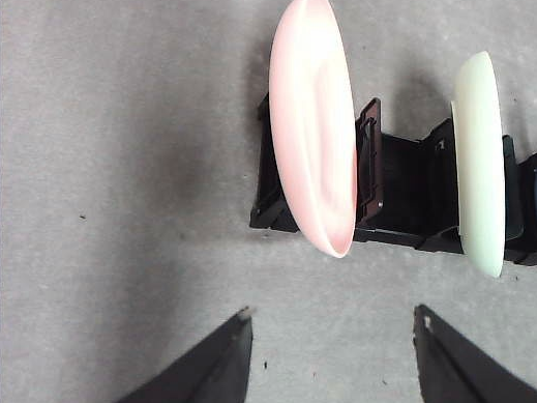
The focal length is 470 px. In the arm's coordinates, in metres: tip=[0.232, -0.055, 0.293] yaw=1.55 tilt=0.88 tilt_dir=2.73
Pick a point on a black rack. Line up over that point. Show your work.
Black rack: pixel (406, 176)
Going straight down, the gripper lands at: (183, 389)
Offset right in the image: about 0.189 m
Offset up in the image: about 0.205 m
Image right, in the arm's axes = (cos(yaw), sin(yaw)) = (cos(1.55), sin(1.55)) = (0.021, 1.000)
Image up, in the arm's axes = (-sin(yaw), cos(yaw)) = (-1.000, 0.021)
Move = offset right * image right + offset up * image up = 0.189 * (0.021, 1.000) + 0.205 * (-1.000, 0.021) = (-0.201, 0.193) m
Target = tip + move = (0.232, -0.055) + (-0.201, 0.193) = (0.031, 0.138) m
Distance to move = sqrt((-0.201)^2 + 0.193^2) = 0.279 m
Lined up before the move (within 0.02 m)? 0.279 >= 0.02, so no
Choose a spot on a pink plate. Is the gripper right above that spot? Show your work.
Pink plate: pixel (330, 177)
Going straight down, the gripper lands at: (183, 389)
Offset right in the image: about 0.085 m
Offset up in the image: about 0.159 m
Image right, in the arm's axes = (cos(yaw), sin(yaw)) = (cos(1.55), sin(1.55)) = (0.021, 1.000)
Image up, in the arm's axes = (-sin(yaw), cos(yaw)) = (-1.000, 0.021)
Move = offset right * image right + offset up * image up = 0.085 * (0.021, 1.000) + 0.159 * (-1.000, 0.021) = (-0.157, 0.088) m
Target = tip + move = (0.232, -0.055) + (-0.157, 0.088) = (0.075, 0.033) m
Distance to move = sqrt((-0.157)^2 + 0.088^2) = 0.180 m
Lined up (within 0.02 m)? 0.180 >= 0.02, so no
